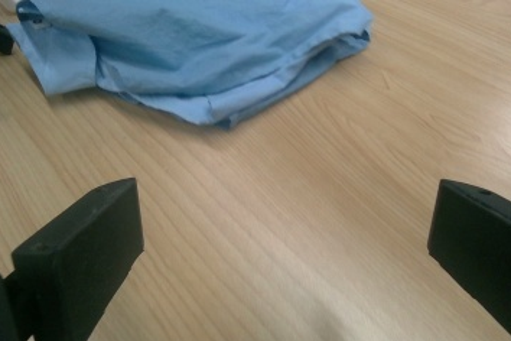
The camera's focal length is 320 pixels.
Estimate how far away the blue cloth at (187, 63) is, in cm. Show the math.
Actual span ≈ 23.6 cm
Opposite edges: (31, 63), (332, 63)
Apparent span = 332 - 31 = 301 px
Depth = focal length × actual span / apparent span = 320 × 23.6 / 301 = 25.1 cm
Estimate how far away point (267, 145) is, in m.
0.218
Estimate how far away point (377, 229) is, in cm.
18.3
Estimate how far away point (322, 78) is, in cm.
25.4
